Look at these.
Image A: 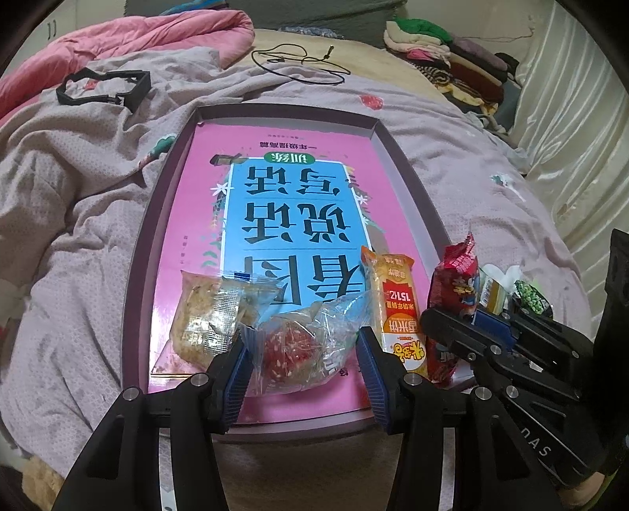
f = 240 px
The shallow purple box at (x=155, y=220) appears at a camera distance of 15.1 cm.
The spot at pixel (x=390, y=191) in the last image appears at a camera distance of 23.8 cm.
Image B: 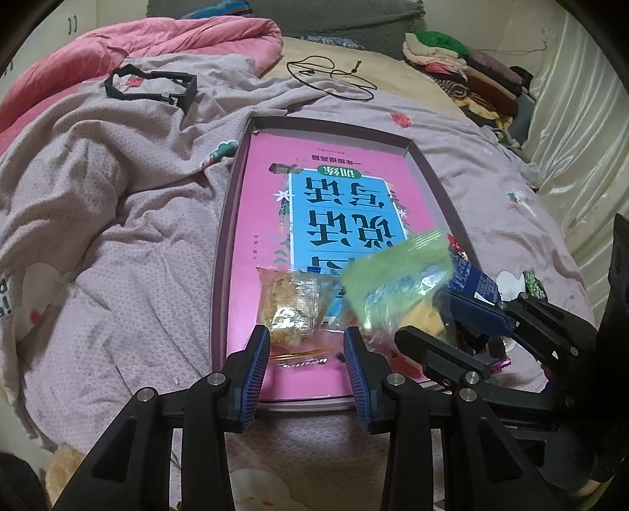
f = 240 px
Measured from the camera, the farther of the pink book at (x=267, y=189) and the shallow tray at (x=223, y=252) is the pink book.
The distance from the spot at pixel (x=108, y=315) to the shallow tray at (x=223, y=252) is 11.4 cm.
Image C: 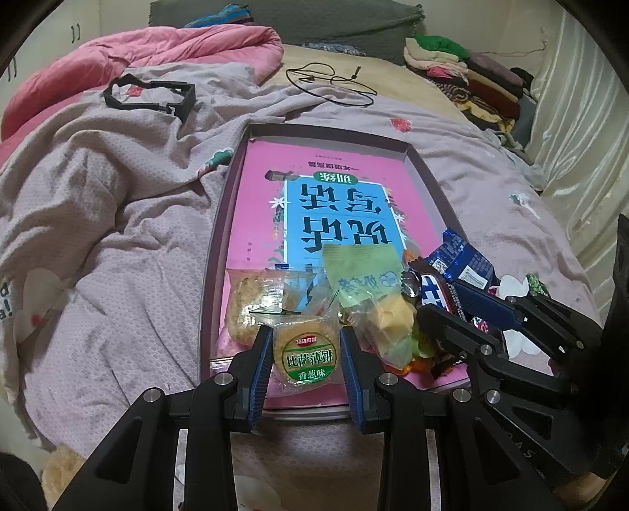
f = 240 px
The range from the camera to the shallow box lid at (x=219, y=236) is 18.0 cm.
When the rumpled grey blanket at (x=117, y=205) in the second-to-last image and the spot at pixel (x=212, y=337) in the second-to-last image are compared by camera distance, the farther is the rumpled grey blanket at (x=117, y=205) in the second-to-last image.
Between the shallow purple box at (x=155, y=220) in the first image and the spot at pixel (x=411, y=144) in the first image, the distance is 33.1 cm.
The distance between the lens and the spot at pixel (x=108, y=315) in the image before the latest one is 13.7 cm.
